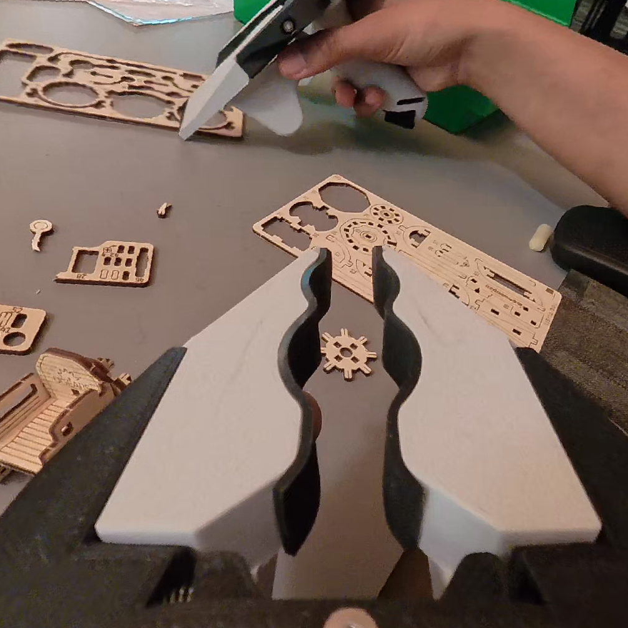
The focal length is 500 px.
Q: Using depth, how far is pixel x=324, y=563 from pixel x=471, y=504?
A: Roughly 12.1 centimetres
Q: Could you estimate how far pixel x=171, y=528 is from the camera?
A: Roughly 6.7 centimetres
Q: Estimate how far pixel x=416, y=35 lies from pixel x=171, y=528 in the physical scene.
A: Roughly 31.0 centimetres
